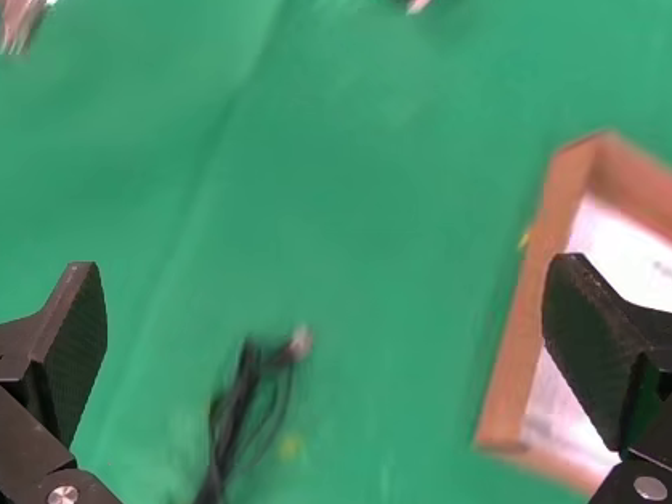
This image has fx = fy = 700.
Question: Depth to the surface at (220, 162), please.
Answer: 16.6 inches

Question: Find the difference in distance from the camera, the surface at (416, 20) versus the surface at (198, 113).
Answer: 3.0 inches

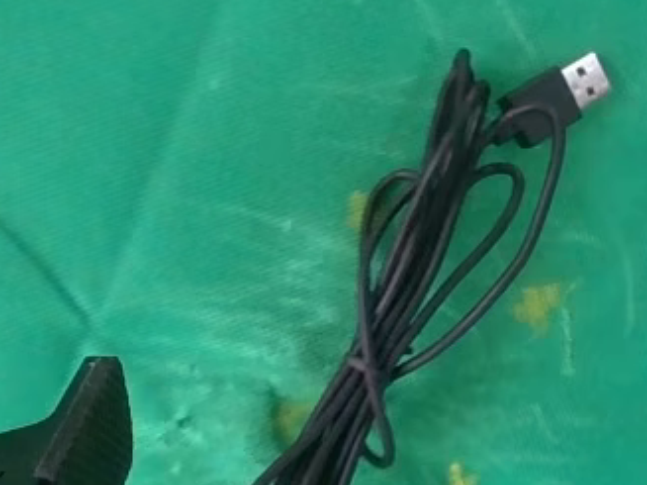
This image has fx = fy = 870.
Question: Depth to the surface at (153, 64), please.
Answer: 9.0 inches

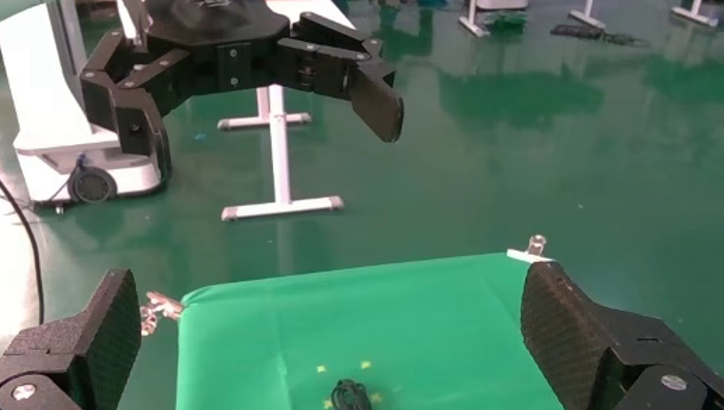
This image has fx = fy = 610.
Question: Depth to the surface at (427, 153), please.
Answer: 110.1 inches

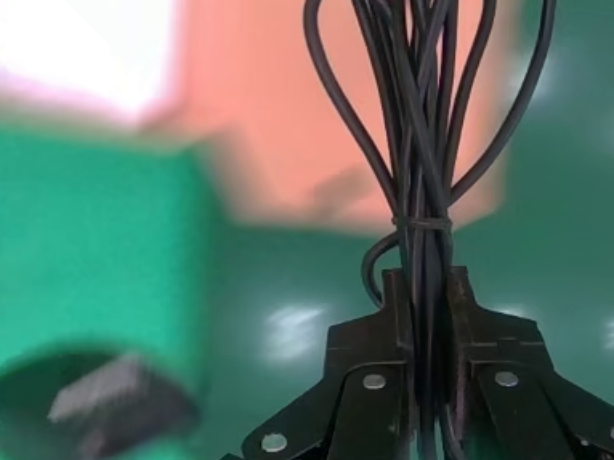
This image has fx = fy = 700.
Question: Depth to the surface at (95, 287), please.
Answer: 15.9 inches

